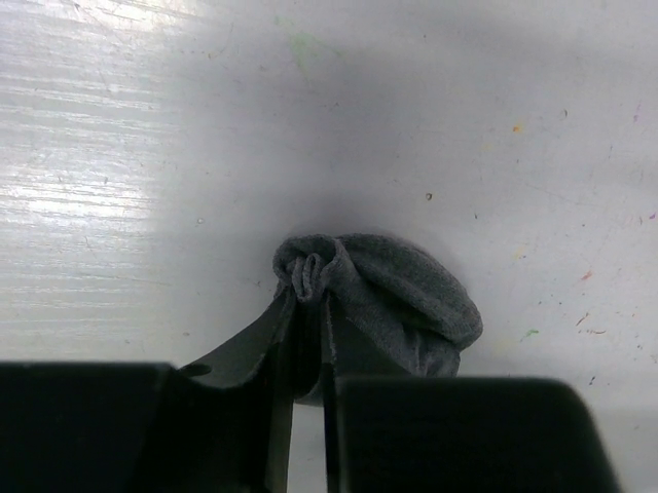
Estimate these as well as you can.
How far is pixel (x=304, y=203) from where the picture was taken? about 15.0 centimeters
Checking: how far is pixel (x=332, y=19) from the grey sock at (x=406, y=298)? about 10.3 centimeters
Less than 43 centimeters between the lens and pixel (x=299, y=451)? Answer yes or no. yes
Distance of pixel (x=582, y=97) relative to pixel (x=284, y=149)? about 12.1 centimeters
